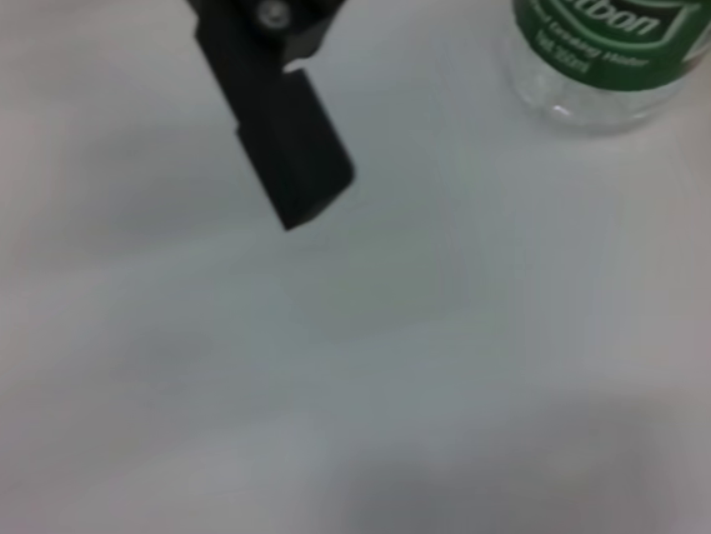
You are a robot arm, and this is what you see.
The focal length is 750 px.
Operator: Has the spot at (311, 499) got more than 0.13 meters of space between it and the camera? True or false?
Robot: True
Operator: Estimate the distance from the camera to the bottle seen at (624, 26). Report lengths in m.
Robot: ~0.187 meters
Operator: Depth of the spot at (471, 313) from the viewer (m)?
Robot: ~0.221 meters
